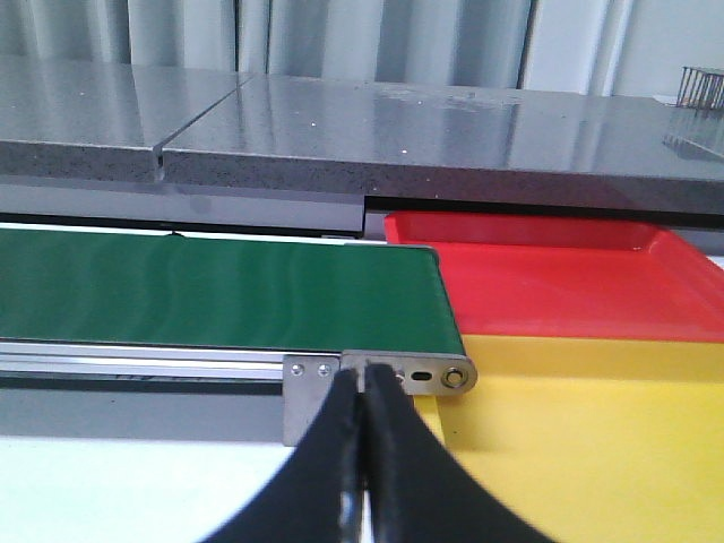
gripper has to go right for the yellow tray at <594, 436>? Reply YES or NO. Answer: YES.
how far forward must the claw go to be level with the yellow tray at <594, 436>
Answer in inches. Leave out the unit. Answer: 8.1
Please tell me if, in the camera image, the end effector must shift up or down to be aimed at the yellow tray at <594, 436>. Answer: down
